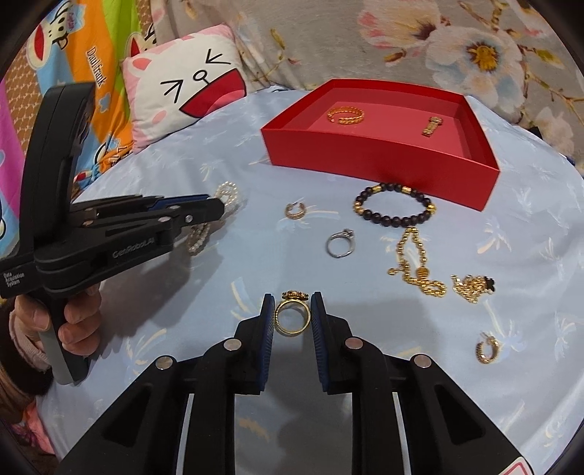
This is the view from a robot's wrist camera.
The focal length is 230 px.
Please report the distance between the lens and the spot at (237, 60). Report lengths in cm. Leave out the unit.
46.2
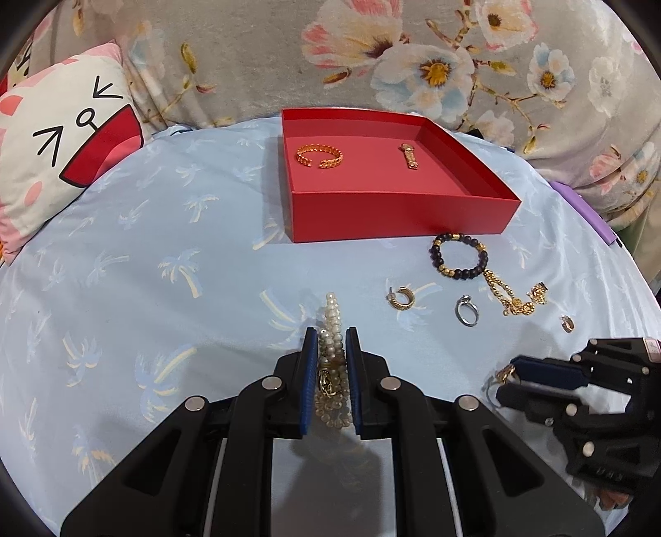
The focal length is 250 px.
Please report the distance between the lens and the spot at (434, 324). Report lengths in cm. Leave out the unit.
16.0
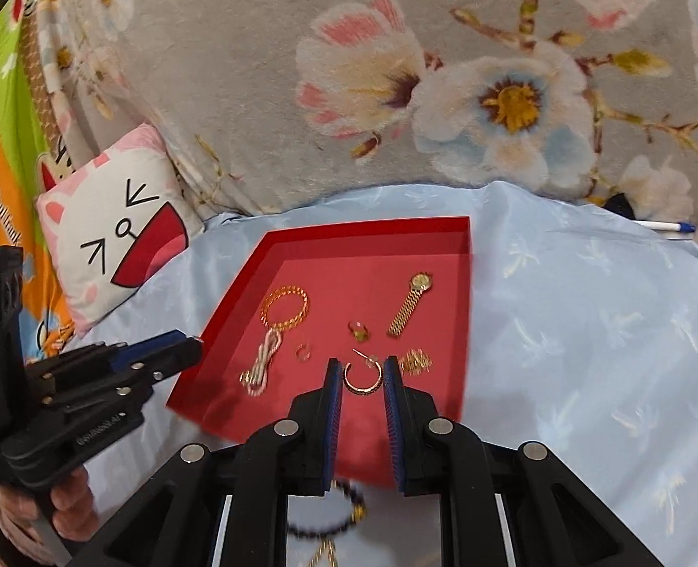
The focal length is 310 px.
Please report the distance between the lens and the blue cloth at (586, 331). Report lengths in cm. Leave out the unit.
20.5
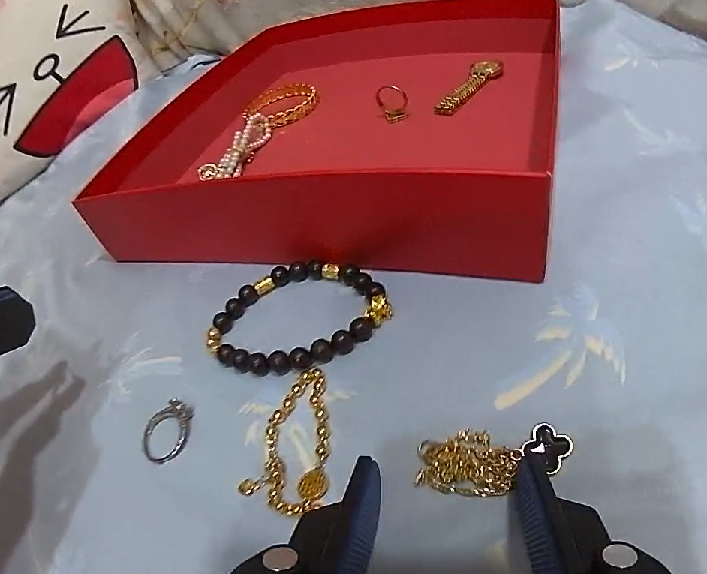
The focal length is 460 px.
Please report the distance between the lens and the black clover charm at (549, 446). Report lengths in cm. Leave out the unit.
11.8
